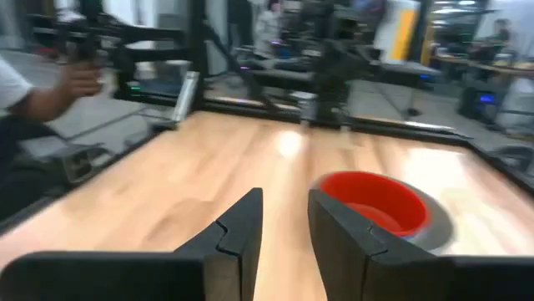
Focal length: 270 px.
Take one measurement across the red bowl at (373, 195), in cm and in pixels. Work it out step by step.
Real size: about 11.5 cm
Opposite edges: (337, 173), (426, 226)
Apparent size = sqrt((426 - 337)^2 + (226 - 173)^2) = 104 px
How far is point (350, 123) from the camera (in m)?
0.726
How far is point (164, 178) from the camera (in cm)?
43.5
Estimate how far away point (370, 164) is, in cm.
54.4
